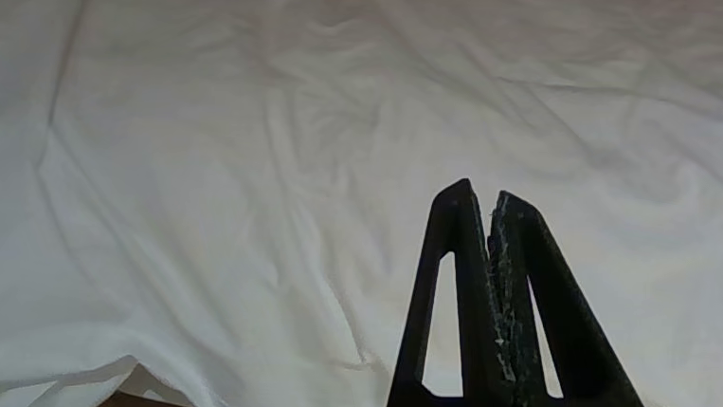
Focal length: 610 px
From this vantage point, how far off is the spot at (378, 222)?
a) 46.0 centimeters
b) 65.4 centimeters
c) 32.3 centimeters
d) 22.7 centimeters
a
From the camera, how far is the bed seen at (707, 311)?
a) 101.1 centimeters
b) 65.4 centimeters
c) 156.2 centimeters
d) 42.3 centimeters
d
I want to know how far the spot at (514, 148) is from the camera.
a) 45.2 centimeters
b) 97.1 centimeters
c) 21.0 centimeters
a
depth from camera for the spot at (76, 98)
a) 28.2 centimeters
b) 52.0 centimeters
b
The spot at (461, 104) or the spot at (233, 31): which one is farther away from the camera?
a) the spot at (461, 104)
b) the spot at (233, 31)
b
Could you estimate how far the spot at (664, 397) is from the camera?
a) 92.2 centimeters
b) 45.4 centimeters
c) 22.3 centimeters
b
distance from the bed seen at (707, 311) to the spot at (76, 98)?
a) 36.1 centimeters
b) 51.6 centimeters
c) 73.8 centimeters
b
